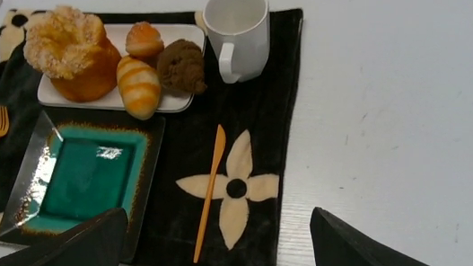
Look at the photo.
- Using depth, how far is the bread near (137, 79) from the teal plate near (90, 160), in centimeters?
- 13.7 centimeters
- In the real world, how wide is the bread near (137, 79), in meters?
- 0.055 meters
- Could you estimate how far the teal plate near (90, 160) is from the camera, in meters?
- 0.511 meters
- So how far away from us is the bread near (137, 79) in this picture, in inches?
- 18.9 inches
